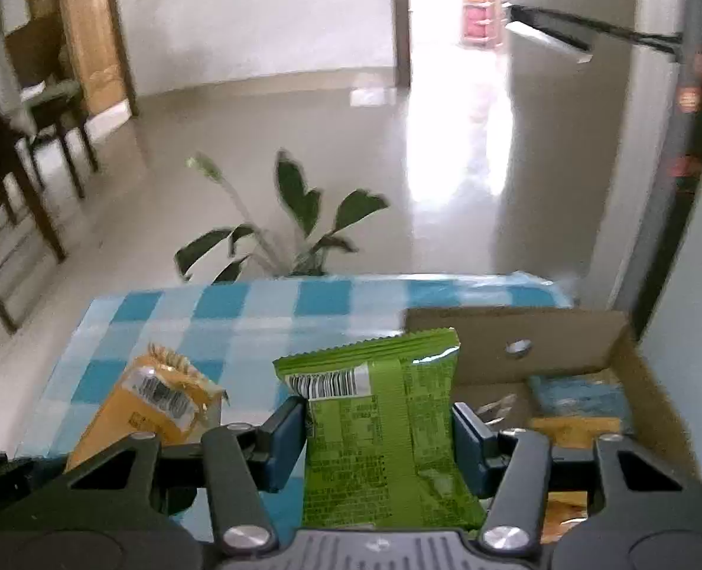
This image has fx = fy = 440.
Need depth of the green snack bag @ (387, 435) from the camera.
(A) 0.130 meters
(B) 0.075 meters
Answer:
A
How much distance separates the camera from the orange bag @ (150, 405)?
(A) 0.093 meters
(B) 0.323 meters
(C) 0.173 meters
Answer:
C
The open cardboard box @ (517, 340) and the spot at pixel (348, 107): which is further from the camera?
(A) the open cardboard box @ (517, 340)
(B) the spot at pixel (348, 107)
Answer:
B
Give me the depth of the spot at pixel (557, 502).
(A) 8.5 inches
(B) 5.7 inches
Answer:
A
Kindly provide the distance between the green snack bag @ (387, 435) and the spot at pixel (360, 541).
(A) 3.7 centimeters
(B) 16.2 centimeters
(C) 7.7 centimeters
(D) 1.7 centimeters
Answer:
C
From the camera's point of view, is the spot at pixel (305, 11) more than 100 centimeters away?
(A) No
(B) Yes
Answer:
B
